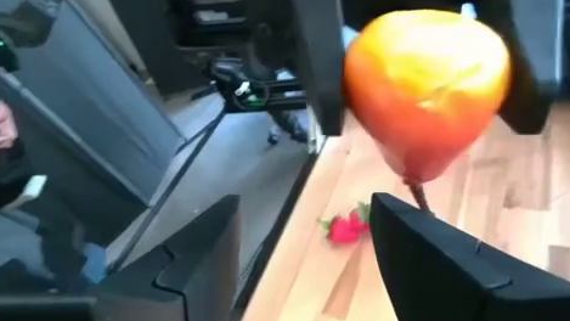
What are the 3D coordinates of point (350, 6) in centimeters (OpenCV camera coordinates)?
(2.4, -5.7, 14.5)

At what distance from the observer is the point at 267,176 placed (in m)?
1.940

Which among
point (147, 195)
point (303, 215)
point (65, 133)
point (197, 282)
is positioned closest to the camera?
point (197, 282)

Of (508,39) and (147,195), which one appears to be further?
(147,195)

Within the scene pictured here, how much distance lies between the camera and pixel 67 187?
1.849 metres

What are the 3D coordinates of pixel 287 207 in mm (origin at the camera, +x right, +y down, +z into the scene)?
(3, 70, 598)

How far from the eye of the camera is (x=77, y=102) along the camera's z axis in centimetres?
187.5

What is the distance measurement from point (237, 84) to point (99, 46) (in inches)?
62.68

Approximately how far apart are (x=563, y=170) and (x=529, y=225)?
8.2cm

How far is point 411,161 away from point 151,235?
2131 millimetres

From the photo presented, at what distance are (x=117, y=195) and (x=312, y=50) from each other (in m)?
2.166

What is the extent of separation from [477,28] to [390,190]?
0.481m

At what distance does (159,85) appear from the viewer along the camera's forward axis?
2975mm

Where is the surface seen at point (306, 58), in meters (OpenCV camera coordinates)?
(0.005, -0.022, 0.085)

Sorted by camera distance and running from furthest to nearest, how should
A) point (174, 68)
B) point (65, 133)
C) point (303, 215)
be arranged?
point (174, 68)
point (65, 133)
point (303, 215)

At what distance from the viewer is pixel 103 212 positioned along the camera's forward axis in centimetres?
200.3

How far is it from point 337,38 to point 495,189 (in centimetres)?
46.1

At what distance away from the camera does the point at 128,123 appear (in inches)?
84.52

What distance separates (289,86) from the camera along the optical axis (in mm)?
796

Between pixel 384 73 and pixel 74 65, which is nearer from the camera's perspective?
pixel 384 73

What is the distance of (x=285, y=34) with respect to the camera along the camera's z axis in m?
0.133

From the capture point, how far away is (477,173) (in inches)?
19.54
